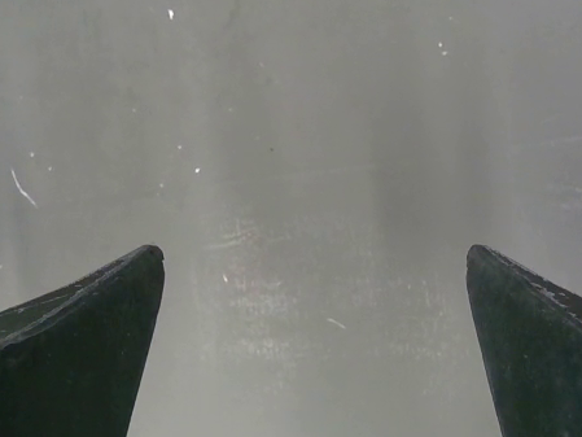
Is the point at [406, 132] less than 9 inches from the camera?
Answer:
No.
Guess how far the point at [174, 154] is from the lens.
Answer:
Estimated at 34.1 centimetres.
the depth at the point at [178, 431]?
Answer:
Somewhere near 35.2 centimetres.
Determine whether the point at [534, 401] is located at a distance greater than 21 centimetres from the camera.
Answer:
No.
